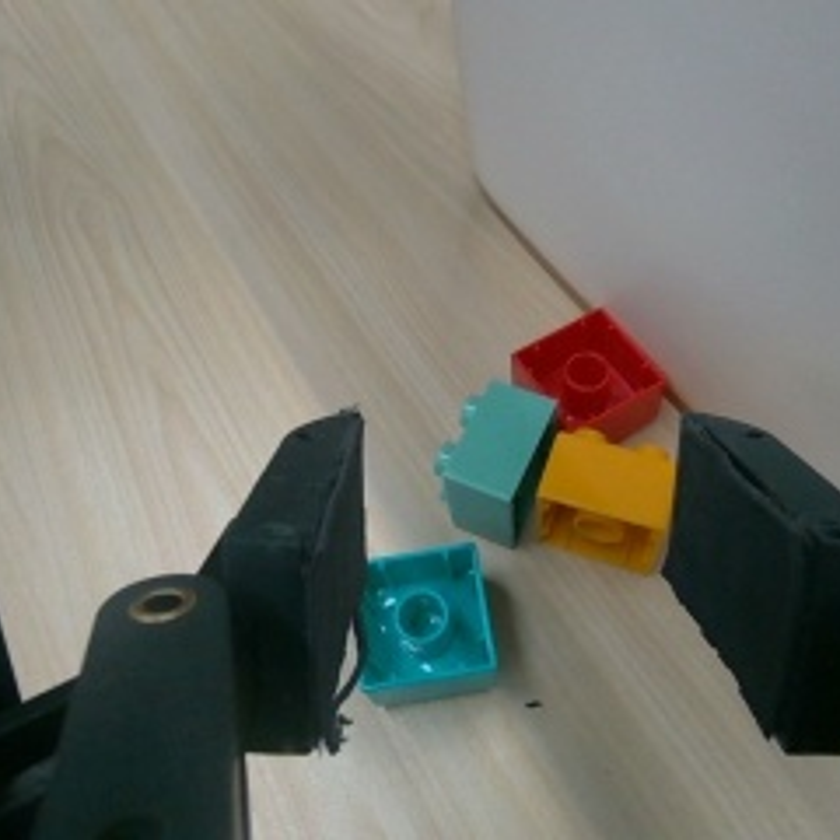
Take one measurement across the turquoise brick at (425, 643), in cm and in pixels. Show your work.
Real size ≈ 3.5 cm
Edge pixels: (412, 553), (433, 699)
Size in pixels = √((433 − 412)² + (699 − 553)²) = 148 px
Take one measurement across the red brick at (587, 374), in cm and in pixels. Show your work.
Real size ≈ 3.8 cm
Edge pixels: (550, 334), (640, 432)
Size in pixels = √((640 − 550)² + (432 − 334)²) = 133 px
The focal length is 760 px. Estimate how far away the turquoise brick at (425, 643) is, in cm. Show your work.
Distance = focal length × real size ÷ size in pixels = 760 × 3.5 ÷ 148 = 18.0 cm
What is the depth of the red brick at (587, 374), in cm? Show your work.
Distance = focal length × real size ÷ size in pixels = 760 × 3.8 ÷ 133 = 21.7 cm
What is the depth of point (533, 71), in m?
0.191
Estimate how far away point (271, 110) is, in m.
0.322
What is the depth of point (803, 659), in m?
0.070
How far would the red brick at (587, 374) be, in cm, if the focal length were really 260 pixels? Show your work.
Distance = focal length × real size ÷ size in pixels = 260 × 3.8 ÷ 133 = 7.4 cm
